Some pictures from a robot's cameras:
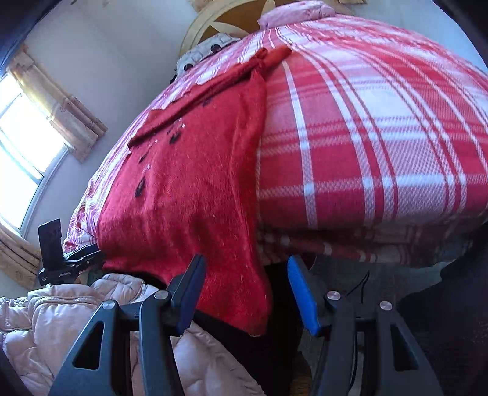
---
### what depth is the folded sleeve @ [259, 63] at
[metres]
0.207m

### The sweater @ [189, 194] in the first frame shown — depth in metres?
0.161m

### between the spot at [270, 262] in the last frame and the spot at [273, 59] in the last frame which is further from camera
the spot at [273, 59] in the last frame

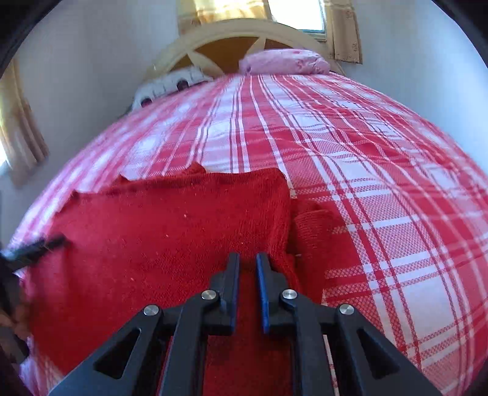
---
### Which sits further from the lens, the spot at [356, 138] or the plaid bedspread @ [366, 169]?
the spot at [356, 138]

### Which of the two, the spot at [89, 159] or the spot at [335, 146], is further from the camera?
the spot at [89, 159]

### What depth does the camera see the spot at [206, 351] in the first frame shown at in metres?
0.115m

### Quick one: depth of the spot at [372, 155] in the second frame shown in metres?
0.204m

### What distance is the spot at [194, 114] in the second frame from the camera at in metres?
0.453m

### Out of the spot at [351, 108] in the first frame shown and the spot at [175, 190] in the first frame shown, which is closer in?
the spot at [351, 108] in the first frame shown

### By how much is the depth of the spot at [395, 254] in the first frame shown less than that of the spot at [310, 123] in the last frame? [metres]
0.141m

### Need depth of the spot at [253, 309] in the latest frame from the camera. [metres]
0.099m

